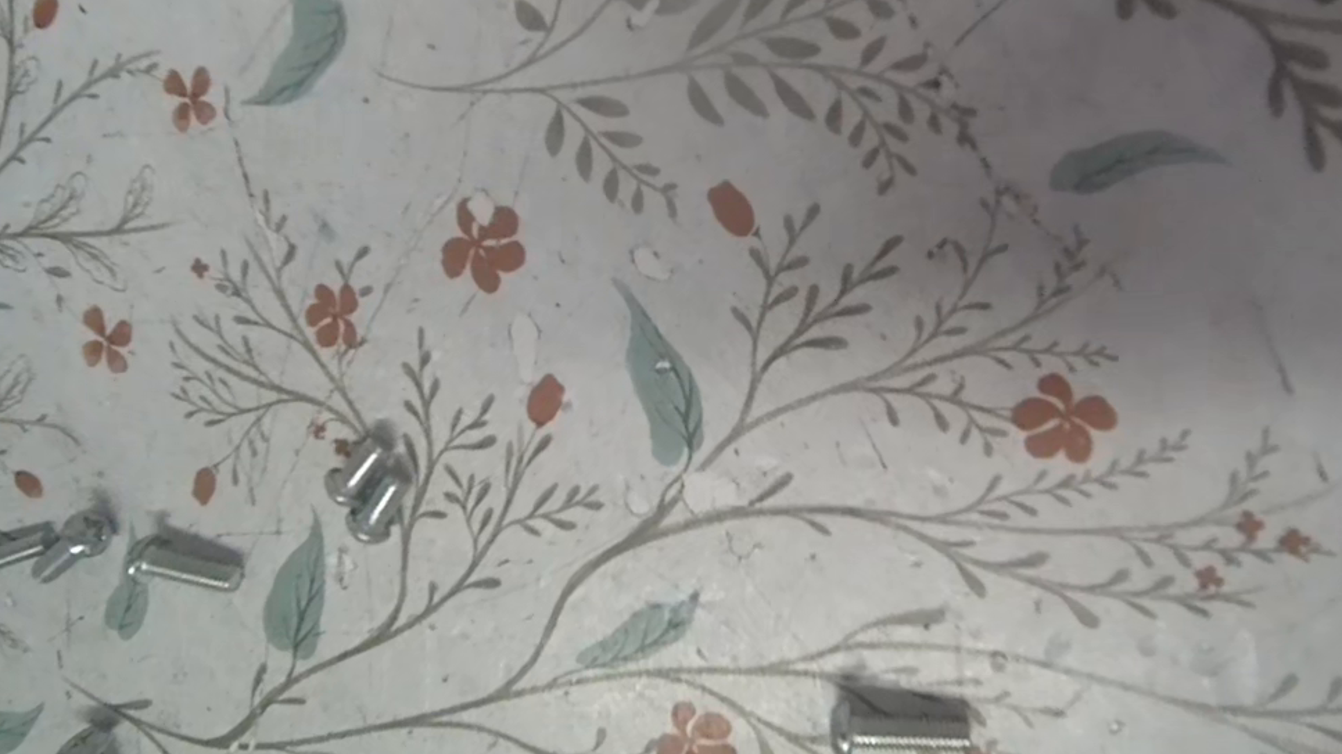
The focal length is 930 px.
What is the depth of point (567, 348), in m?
0.174
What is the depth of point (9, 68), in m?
0.200
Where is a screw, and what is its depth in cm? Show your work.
Position in the image: (872, 725)
Endpoints: (831, 724), (971, 724)
Span in the image = 971 − 831 = 140 px
Actual span ≈ 2.4 cm
Distance = focal length × actual span ÷ span in the image = 930 × 2.4 ÷ 140 = 15.9 cm
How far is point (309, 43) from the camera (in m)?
0.179
